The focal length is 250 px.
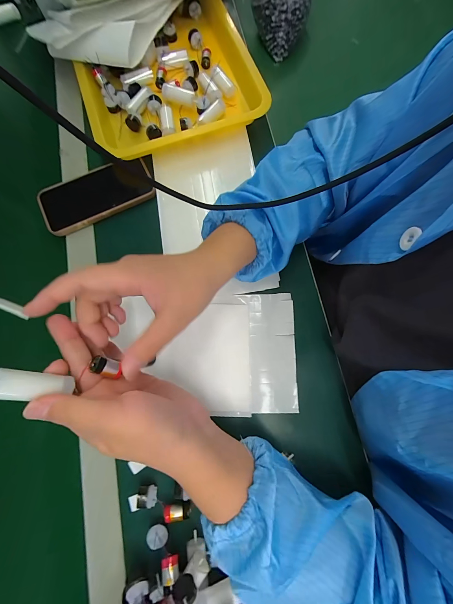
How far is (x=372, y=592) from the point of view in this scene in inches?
7.36

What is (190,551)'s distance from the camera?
0.263m

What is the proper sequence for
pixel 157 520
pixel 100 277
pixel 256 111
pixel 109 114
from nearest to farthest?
pixel 100 277 → pixel 157 520 → pixel 256 111 → pixel 109 114

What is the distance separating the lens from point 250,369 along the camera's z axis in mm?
325

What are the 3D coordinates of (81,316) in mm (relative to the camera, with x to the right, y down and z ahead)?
(-123, 12, 214)

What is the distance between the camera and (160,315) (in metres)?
0.221

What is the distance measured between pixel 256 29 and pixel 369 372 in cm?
199.9

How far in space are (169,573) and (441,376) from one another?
0.299 meters

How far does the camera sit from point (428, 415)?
191mm

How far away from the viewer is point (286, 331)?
1.084 ft

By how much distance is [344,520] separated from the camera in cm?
22.2

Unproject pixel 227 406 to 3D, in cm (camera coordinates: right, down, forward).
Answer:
(0.1, 12.8, 31.1)

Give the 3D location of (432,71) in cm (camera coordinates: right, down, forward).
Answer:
(16.4, -18.3, 20.2)

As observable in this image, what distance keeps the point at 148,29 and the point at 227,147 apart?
216mm

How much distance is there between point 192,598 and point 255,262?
1.077 feet

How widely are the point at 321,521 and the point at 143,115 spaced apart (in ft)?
1.776

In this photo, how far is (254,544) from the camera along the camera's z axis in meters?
0.183

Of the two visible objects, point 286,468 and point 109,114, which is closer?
point 286,468

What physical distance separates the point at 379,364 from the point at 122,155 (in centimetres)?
41.4

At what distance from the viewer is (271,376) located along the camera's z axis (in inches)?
12.63

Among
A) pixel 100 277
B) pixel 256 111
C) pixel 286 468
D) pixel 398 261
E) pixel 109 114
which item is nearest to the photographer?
pixel 100 277

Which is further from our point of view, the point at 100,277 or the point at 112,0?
the point at 112,0

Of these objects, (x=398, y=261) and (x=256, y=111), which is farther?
(x=256, y=111)
